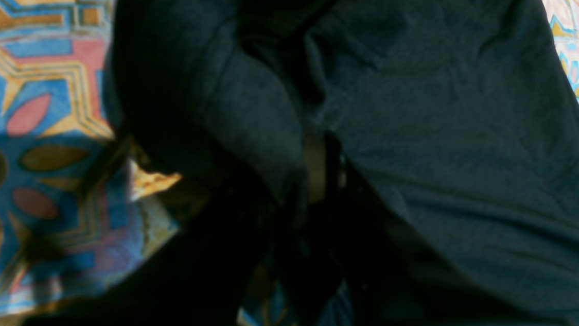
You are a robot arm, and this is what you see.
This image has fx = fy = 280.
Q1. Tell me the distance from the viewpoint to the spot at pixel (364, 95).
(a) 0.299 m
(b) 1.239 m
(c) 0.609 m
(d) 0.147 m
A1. d

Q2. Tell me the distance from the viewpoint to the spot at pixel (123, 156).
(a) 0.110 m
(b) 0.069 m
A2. a

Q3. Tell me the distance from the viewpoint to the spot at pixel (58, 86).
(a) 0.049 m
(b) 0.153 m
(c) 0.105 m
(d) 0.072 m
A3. c

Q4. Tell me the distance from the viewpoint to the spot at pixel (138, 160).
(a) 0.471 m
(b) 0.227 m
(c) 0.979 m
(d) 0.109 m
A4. d

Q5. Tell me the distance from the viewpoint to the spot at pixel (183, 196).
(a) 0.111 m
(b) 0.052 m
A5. a

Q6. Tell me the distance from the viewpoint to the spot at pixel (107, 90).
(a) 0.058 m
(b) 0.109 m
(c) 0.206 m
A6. b

